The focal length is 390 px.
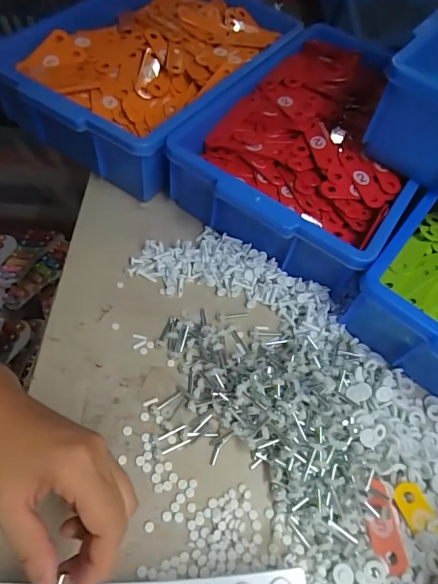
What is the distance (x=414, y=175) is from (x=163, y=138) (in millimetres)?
266

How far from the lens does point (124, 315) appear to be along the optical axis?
40.7cm

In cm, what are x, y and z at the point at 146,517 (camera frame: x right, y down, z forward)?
(-5.9, 18.2, 31.9)

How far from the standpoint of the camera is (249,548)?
31.5 cm

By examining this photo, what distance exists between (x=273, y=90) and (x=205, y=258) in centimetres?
22.7

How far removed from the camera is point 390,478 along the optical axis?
34.3cm

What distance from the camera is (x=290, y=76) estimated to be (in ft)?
1.632

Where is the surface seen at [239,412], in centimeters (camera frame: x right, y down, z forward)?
(1.8, 10.9, 35.5)

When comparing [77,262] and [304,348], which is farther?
[77,262]

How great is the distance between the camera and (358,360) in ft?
1.308

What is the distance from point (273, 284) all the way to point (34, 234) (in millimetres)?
920

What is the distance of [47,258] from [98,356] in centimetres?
76.6

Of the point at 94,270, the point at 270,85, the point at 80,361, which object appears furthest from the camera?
the point at 270,85

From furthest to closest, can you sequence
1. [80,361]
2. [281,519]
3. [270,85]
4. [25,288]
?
[25,288]
[270,85]
[80,361]
[281,519]

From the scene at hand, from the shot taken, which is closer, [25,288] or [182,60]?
[182,60]

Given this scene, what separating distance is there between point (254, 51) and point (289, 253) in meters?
0.304

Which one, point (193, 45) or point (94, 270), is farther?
point (193, 45)

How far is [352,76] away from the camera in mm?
521

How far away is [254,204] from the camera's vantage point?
1.263 ft

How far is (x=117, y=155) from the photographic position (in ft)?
1.391

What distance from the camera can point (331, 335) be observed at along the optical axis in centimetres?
41.0

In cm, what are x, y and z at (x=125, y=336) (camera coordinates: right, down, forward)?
(-9.4, 4.5, 39.6)

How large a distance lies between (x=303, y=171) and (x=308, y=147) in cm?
3.5
